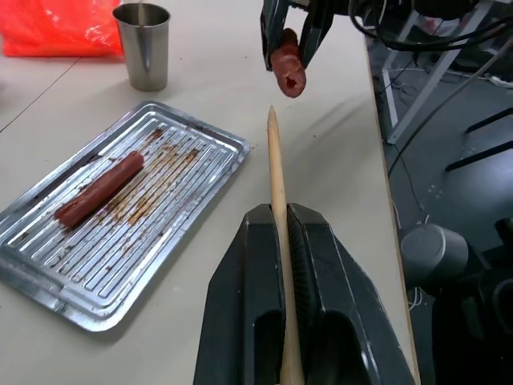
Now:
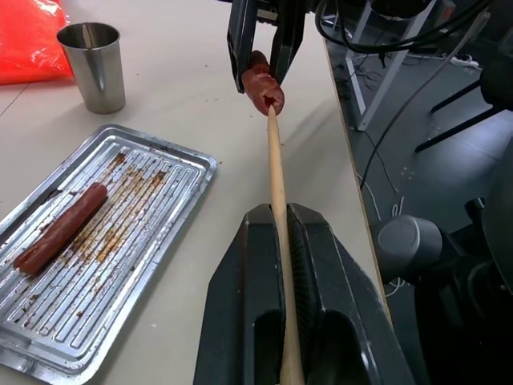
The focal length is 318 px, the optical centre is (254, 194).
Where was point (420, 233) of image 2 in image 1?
[446, 242]
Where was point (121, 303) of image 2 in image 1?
[147, 263]
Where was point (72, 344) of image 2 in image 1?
[100, 294]
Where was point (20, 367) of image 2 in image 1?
[53, 306]
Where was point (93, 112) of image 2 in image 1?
[136, 89]
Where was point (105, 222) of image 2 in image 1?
[139, 189]
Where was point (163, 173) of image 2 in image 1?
[197, 151]
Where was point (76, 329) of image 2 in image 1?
[104, 281]
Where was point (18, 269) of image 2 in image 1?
[57, 220]
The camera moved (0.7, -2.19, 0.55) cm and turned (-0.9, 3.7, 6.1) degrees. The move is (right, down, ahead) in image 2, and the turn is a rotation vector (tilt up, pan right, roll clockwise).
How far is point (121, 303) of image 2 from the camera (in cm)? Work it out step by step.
In image 1: (147, 263)
Lens distortion: small
With the camera's turn undone = (147, 263) rotated by (0.9, -3.7, -6.1) degrees = (132, 272)
Disparity in y = 272 − 303 = -31 px
Pixels from centre = 272 − 194 = 78 px
Depth = (focal length × move down − pixels from centre × move ahead) / disparity = (318 × (-2.19) − 78 × 0.55) / (-31) = (-696.42 − 42.9) / (-31) = -739.32 / (-31) = 23.8 cm
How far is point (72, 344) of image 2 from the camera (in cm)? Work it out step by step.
In image 1: (100, 294)
Lens distortion: small
With the camera's turn undone = (100, 294) rotated by (0.9, -3.7, -6.1) degrees = (86, 309)
Disparity in y = 309 − 344 = -35 px
Pixels from centre = 309 − 194 = 115 px
Depth = (focal length × move down − pixels from centre × move ahead) / disparity = (318 × (-2.19) − 115 × 0.55) / (-35) = (-696.42 − 63.25) / (-35) = -759.67 / (-35) = 21.7 cm
